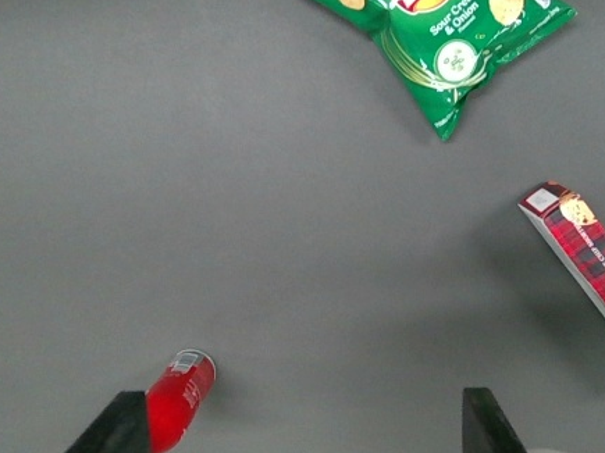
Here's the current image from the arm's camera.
In the tool frame, the up-or-down offset from the tool line to the small red bottle at <174, 398> is 0.163m down.
In the photo, the small red bottle at <174, 398> is found to the left of the gripper.
In the gripper's forward direction, the gap from the tips to the small red bottle at <174, 398> measures 0.303m.
